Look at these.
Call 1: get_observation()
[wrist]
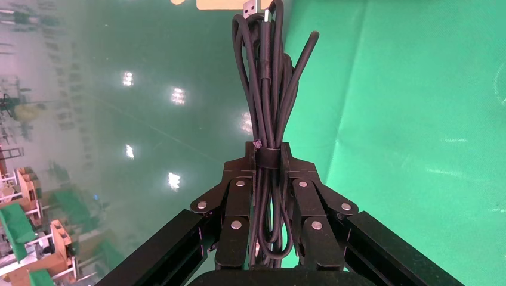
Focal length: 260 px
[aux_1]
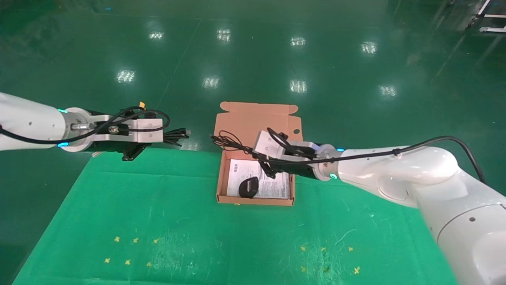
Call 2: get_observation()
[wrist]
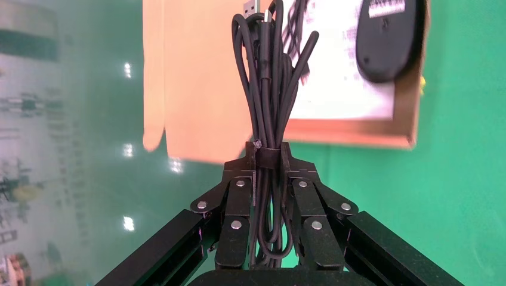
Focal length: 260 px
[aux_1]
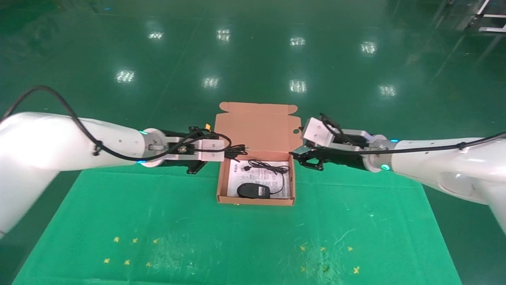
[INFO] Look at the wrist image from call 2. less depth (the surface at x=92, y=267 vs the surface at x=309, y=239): the surface at x=309, y=239
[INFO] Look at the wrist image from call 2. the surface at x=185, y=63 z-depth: 0.41 m
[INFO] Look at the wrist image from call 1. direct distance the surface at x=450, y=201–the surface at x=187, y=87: 0.49 m
